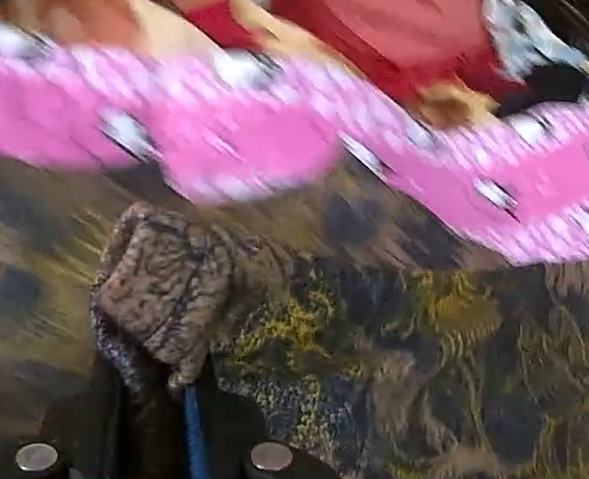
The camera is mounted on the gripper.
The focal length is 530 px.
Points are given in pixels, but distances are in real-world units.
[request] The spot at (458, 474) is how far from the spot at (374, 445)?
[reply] approximately 1.9 inches
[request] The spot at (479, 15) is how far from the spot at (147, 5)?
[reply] approximately 20.0 inches
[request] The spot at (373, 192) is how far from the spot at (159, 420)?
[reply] approximately 10.0 inches
